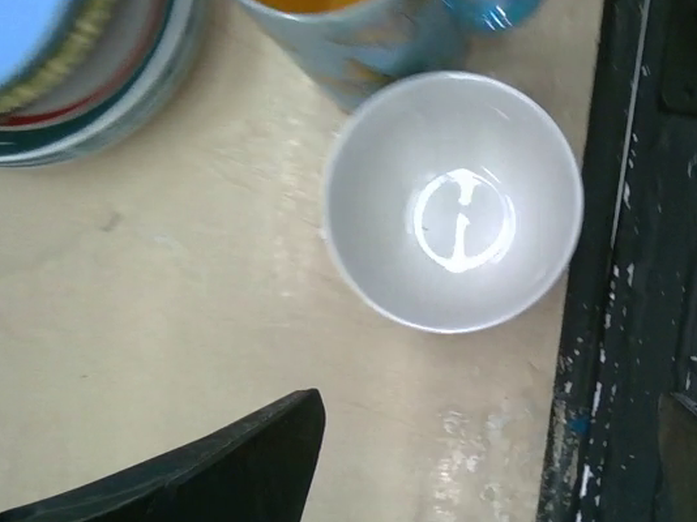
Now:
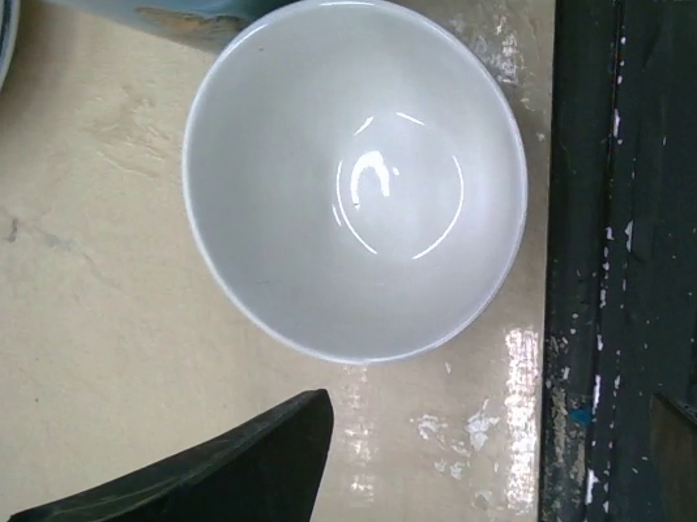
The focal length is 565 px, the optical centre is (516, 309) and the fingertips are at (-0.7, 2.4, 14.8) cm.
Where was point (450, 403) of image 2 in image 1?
[475, 401]
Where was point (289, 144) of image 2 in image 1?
[386, 175]
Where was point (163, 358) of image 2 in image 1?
[222, 345]
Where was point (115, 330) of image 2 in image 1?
[182, 317]
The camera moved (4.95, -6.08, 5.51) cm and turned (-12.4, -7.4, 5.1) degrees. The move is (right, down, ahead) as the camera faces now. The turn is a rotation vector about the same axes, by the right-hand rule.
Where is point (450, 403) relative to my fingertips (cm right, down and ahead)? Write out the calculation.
Same point in image 1: (475, 401)
Lens distortion: small
With the camera's turn undone = (475, 401) rotated by (12.4, 7.4, -5.1) degrees = (551, 278)
Disparity in y = 278 - 403 = -125 px
Pixels from centre = 278 - 309 = -31 px
Depth = (focal length × move down - pixels from centre × move ahead) / disparity = (565 × (-6.08) - (-31) × 5.51) / (-125) = (-3435.2 - (-170.81)) / (-125) = -3264.39 / (-125) = 26.1 cm
Right of the camera = (x - centre x) × depth / focal length = (450 - 516) × 26.1 / 565 = -3.0 cm
Down from the camera = (y - centre y) × depth / focal length = (403 - 309) × 26.1 / 565 = 4.3 cm
Offset = (right, down, depth) - fingertips = (-3.0, 4.3, 26.1) - (-0.7, 2.4, 14.8) = (-2.3, 1.9, 11.3) cm
Between the fingers? no
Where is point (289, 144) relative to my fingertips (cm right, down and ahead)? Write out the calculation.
Same point in image 1: (386, 175)
Lens distortion: small
With the camera's turn undone = (386, 175) rotated by (12.4, 7.4, -5.1) degrees = (437, 52)
Disparity in x = 437 - 289 = 148 px
Pixels from centre = 437 - 516 = -79 px
Depth = (focal length × move right - pixels from centre × move ahead) / disparity = (565 × 4.95 - (-79) × 5.51) / 148 = (2796.75 - (-435.29)) / 148 = 3232.04 / 148 = 21.8 cm
Right of the camera = (x - centre x) × depth / focal length = (289 - 516) × 21.8 / 565 = -8.8 cm
Down from the camera = (y - centre y) × depth / focal length = (144 - 309) × 21.8 / 565 = -6.4 cm
Offset = (right, down, depth) - fingertips = (-8.8, -6.4, 21.8) - (-0.7, 2.4, 14.8) = (-8.1, -8.8, 7.0) cm
Between the fingers? no
